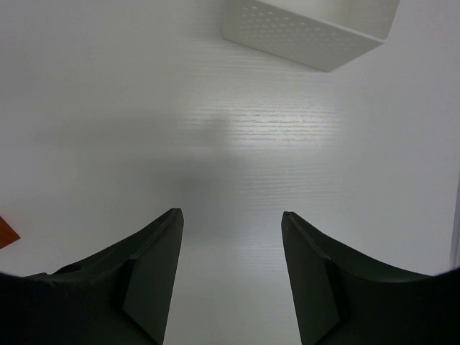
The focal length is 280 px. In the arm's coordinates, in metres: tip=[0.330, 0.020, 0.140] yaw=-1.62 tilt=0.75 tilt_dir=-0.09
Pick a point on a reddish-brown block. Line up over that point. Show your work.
Reddish-brown block: pixel (8, 236)
Going straight down, the gripper lands at: (225, 180)
Gap right in the picture ≈ -0.227 m
Gap up in the picture ≈ -0.057 m
Picture right, in the arm's axes = (cos(yaw), sin(yaw)) = (cos(-1.62), sin(-1.62)) = (-0.049, -0.999)
Picture up, in the arm's axes = (-sin(yaw), cos(yaw)) = (0.999, -0.049)
Move = gap right · picture right + gap up · picture up = -0.227 · (-0.049, -0.999) + (-0.057) · (0.999, -0.049) = (-0.046, 0.230) m
Goal = tip + move = (0.330, 0.020) + (-0.046, 0.230) = (0.284, 0.250) m
Length of the move = √((-0.046)² + 0.230²) = 0.235 m
Lined up already (within 0.02 m)? 0.235 ≥ 0.02, so no
